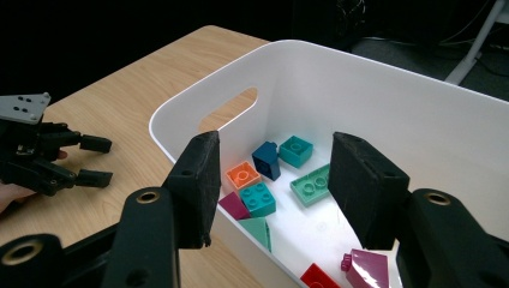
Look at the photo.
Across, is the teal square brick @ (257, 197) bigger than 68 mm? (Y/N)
N
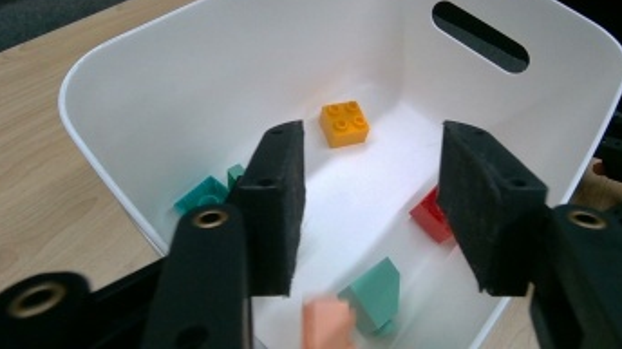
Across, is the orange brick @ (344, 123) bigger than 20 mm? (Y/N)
Y
